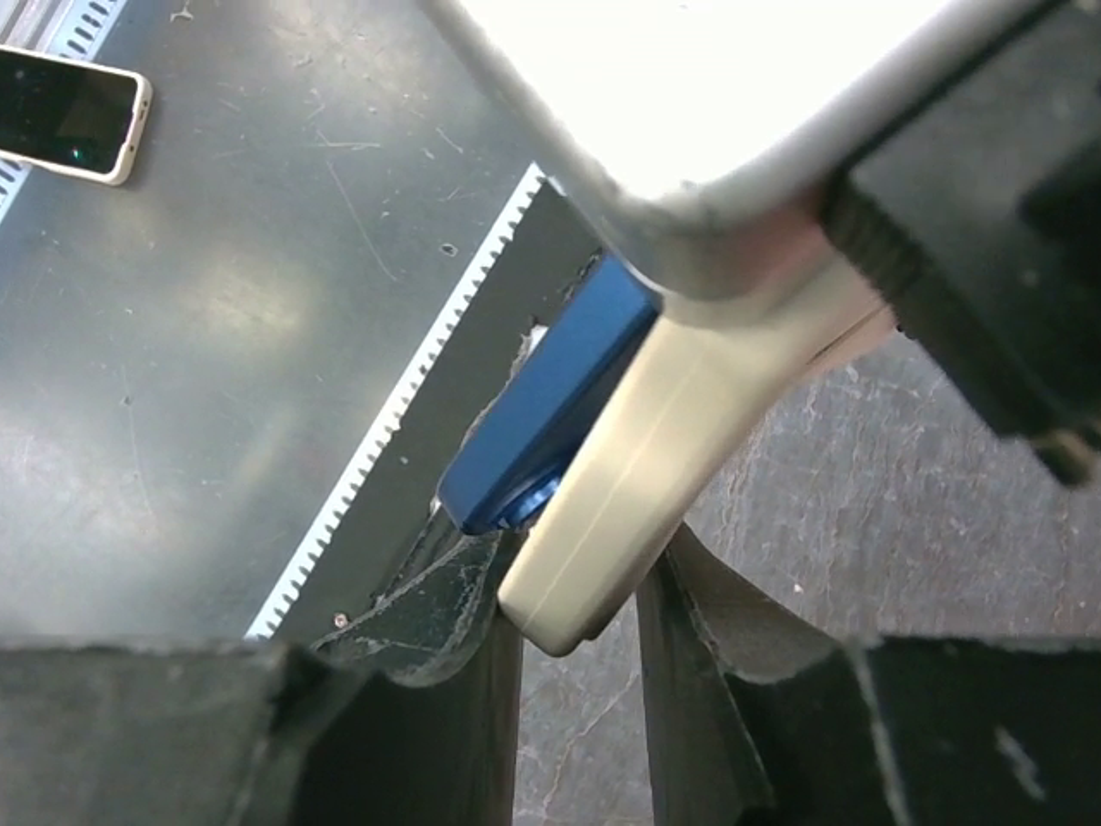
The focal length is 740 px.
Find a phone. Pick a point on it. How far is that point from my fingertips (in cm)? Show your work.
Where the fingertips would meet: pixel (575, 502), depth ≈ 14.9 cm
Phone: pixel (43, 110), depth ≈ 53.1 cm
Forward = object depth - fingertip depth = 53.1 - 14.9 = 38.2 cm
Right of the fingertips ≈ -39.0 cm
Down from the fingertips ≈ -23.8 cm
Straight-line distance = √(forward² + right² + down²) = √(38.2² + (-39.0)² + (-23.8)²) = 59.6 cm
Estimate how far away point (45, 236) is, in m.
0.54
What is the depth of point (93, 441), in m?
0.52
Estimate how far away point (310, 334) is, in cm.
49.3
